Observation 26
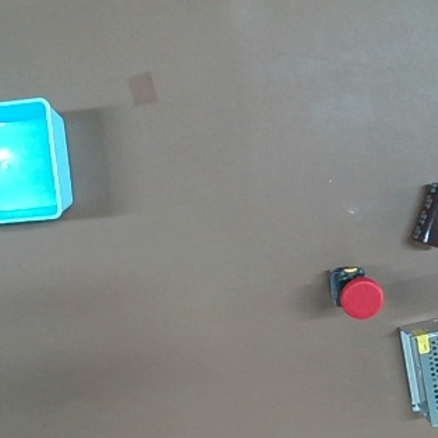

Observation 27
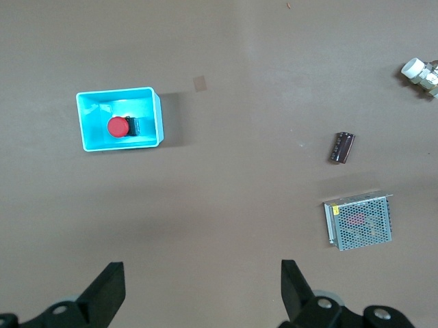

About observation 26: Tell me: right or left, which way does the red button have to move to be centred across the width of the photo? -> left
